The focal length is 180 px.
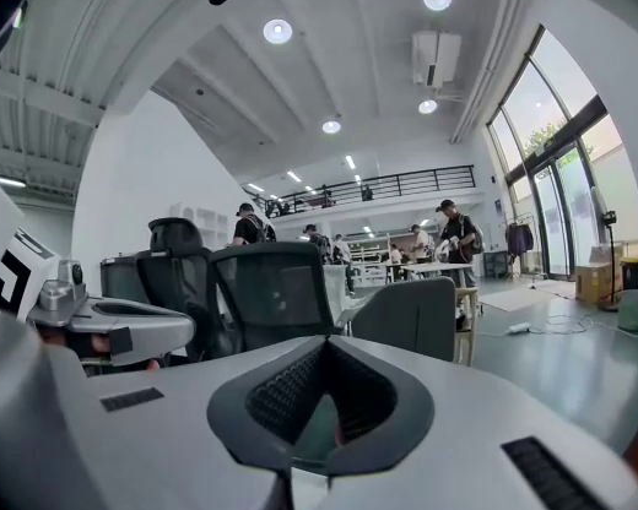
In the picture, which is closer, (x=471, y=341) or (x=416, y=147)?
(x=471, y=341)

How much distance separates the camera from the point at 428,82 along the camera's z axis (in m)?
2.65

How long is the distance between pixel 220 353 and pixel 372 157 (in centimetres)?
600.9

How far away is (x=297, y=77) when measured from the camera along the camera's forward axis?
3.42 m

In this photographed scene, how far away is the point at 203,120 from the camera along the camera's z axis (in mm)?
3983

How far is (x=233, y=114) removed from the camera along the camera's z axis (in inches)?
162.32

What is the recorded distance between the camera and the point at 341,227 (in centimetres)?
589.4

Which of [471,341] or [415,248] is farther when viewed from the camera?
[415,248]

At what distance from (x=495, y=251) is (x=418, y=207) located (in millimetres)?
2360

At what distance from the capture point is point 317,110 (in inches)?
177.69

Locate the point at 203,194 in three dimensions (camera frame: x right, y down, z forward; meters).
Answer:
(-1.872, -0.944, 2.657)

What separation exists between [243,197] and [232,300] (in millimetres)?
3217

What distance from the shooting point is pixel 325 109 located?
176.12 inches

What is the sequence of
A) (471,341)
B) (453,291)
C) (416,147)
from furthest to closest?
(416,147) → (471,341) → (453,291)

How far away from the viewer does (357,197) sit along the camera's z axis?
5581mm

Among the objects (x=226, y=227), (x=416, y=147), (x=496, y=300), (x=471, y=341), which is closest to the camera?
(x=471, y=341)

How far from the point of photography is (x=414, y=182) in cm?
479.0

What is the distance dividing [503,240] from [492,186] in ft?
4.79

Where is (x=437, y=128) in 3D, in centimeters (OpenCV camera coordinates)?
(352.4, -380.5, 422.4)

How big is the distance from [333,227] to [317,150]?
99.23 inches

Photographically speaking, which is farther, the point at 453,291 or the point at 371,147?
the point at 371,147

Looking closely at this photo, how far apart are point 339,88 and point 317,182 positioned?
2916 mm

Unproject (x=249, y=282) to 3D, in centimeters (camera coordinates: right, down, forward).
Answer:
(-26.3, 10.6, 68.8)
